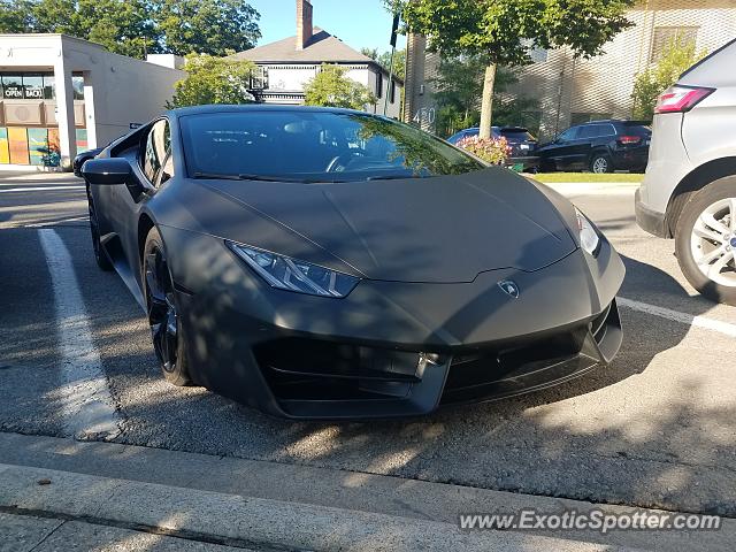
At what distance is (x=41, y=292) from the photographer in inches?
186

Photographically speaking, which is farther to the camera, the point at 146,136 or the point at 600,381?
the point at 146,136

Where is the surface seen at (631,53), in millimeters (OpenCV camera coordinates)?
(11548, -9737, 27656)

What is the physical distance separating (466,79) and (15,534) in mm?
27529

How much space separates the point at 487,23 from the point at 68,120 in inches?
711

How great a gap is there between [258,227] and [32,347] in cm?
186

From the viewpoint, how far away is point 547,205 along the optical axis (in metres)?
3.07

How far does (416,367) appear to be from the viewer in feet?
7.36

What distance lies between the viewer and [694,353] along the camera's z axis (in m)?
3.32

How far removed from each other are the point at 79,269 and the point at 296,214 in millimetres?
3644

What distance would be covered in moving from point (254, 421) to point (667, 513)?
5.14 ft

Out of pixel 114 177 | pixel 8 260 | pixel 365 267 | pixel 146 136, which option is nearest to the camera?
pixel 365 267

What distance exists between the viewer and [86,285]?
493cm

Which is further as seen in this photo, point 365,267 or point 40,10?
point 40,10

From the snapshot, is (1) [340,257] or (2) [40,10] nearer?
(1) [340,257]

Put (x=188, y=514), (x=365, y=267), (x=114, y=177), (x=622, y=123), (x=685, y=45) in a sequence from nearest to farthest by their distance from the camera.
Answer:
(x=188, y=514) < (x=365, y=267) < (x=114, y=177) < (x=622, y=123) < (x=685, y=45)

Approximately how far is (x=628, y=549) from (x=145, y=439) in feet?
5.84

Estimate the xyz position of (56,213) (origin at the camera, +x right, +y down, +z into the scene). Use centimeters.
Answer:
(-466, -94, 946)

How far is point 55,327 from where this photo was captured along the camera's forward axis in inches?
154

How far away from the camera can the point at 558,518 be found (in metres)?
1.97

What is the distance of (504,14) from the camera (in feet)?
52.1

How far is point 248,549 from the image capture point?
182cm

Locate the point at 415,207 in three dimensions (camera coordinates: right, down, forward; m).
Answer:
(0.21, -0.30, 2.78)
